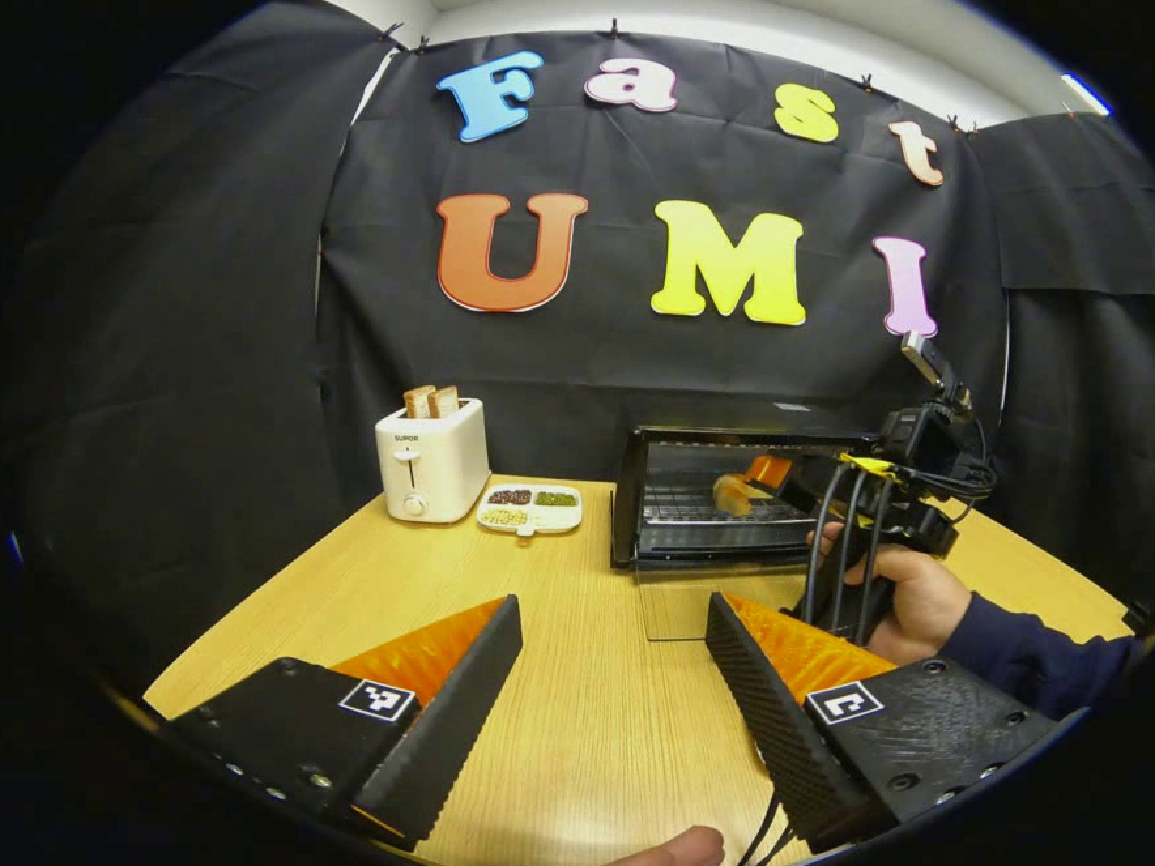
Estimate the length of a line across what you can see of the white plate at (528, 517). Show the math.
Physical size ≈ 14.8 cm
Edges: (477, 508), (582, 512)
Size in pixels = √((582 - 477)² + (512 - 508)²) = 105 px
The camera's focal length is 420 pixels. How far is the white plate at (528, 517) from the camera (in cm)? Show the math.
Distance = focal length · physical size / size in pixels = 420 · 14.8 / 105 = 59.2 cm
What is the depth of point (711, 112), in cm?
70.4
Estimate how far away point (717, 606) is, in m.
0.135
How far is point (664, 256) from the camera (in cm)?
78.2
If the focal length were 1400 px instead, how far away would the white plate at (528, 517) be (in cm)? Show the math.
Distance = focal length · physical size / size in pixels = 1400 · 14.8 / 105 = 197.3 cm
